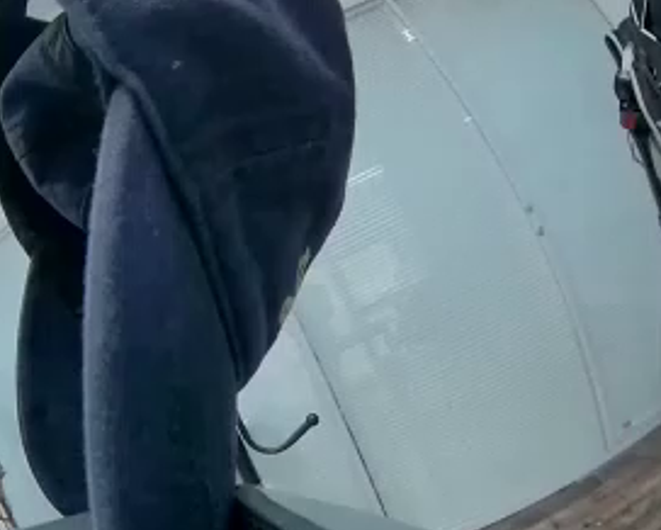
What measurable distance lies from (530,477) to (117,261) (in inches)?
73.53

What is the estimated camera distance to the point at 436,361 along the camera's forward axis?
144.7 cm

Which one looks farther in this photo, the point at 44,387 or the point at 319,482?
the point at 319,482

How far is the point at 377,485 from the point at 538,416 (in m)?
0.728

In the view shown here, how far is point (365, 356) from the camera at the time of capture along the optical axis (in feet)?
4.753

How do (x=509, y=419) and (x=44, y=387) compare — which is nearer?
(x=44, y=387)

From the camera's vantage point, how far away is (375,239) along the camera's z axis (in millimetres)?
1481

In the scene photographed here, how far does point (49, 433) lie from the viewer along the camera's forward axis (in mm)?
106

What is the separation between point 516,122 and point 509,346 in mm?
900

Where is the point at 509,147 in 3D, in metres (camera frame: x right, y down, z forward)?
(0.738, -0.483, 1.501)

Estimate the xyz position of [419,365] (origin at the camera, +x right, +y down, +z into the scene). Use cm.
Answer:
(36.0, 38.9, 144.7)

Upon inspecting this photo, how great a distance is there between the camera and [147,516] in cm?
6.0

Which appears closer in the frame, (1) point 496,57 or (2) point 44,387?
(2) point 44,387

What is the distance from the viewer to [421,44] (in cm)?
152.5

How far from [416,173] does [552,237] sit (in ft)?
1.995

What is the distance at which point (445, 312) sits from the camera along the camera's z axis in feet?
4.791

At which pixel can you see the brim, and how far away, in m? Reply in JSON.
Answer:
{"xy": [156, 502], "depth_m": 0.063}

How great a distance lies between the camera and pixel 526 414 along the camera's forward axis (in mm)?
1430
